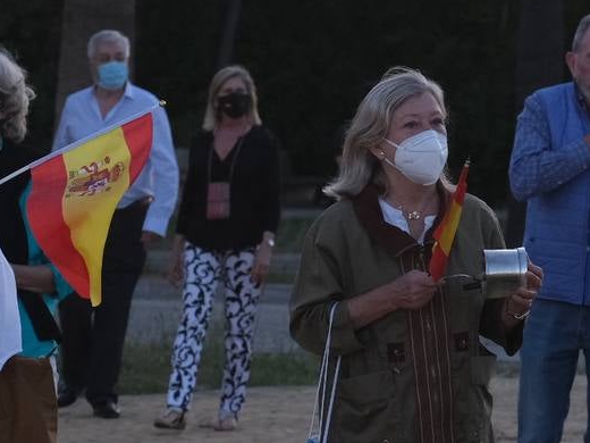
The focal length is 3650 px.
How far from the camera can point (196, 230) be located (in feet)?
64.0

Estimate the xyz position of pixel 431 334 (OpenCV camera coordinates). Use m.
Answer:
(0.35, 0.29, 9.24)

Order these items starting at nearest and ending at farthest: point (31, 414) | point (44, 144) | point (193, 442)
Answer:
1. point (31, 414)
2. point (193, 442)
3. point (44, 144)

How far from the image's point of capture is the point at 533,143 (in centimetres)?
1240

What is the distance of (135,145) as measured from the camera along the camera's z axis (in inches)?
401

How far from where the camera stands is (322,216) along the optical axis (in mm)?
9344

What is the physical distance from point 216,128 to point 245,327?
1089 millimetres

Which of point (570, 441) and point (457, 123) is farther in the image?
point (457, 123)

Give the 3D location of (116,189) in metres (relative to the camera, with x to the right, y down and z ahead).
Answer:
(-0.49, -0.09, 10.06)

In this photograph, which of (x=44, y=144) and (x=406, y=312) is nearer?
(x=406, y=312)

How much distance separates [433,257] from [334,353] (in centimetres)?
35

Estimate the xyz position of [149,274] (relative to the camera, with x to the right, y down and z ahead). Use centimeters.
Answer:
(-159, 58, 3987)

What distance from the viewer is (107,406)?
2055 centimetres

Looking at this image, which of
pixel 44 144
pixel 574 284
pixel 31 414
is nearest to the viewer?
pixel 31 414

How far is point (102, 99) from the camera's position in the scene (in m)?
19.8

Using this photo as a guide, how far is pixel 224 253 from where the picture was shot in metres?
19.6

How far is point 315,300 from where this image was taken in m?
9.15

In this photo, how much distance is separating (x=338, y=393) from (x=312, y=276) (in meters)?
0.31

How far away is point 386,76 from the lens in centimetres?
966

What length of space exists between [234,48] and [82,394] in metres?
41.2

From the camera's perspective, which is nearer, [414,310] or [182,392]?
[414,310]

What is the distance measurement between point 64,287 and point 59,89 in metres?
25.0

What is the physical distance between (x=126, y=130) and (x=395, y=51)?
52.8 meters
